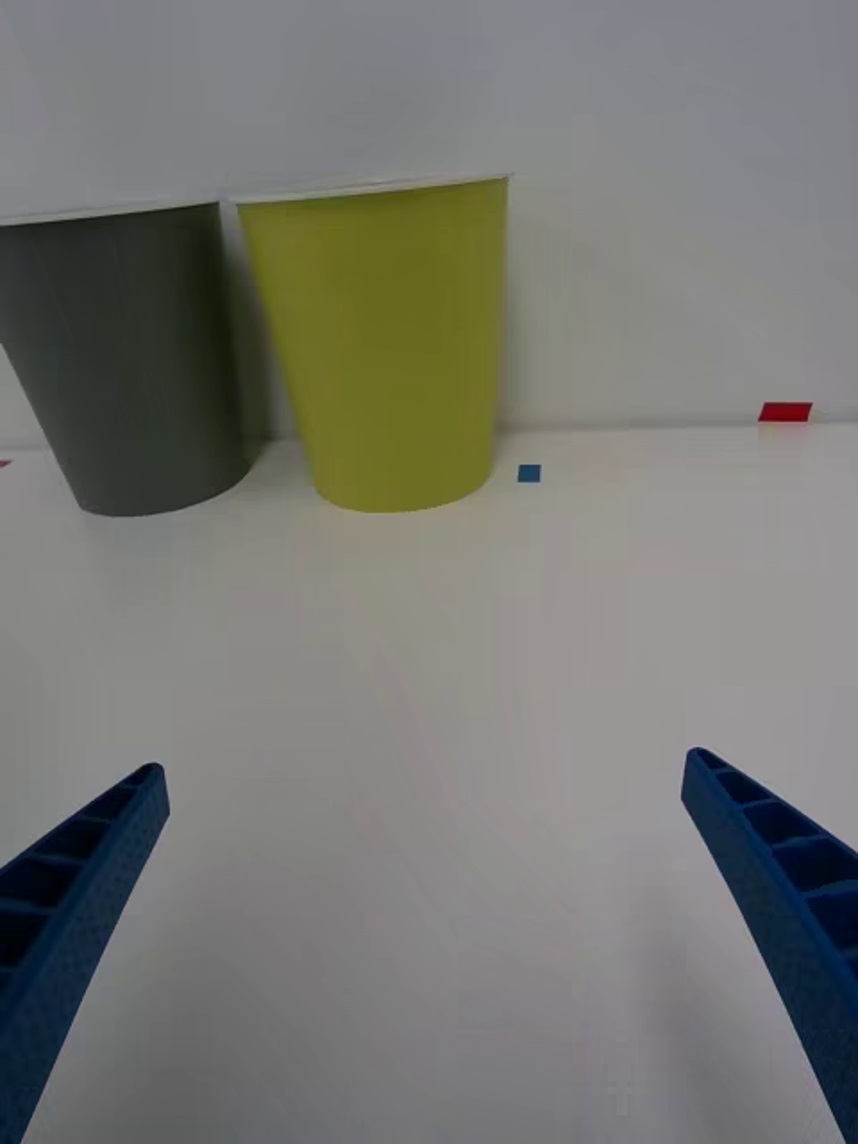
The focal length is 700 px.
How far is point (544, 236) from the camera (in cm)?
59.7
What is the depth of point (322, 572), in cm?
48.7
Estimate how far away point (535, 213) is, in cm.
58.7
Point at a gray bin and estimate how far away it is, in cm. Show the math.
Position in the image: (126, 354)
Endpoints: (102, 214), (137, 513)
Apparent size = √((137 - 102)² + (513 - 214)²) = 301 px
Real size ≈ 22.9 cm
Depth = focal length · real size / apparent size = 700 · 22.9 / 301 = 53.3 cm
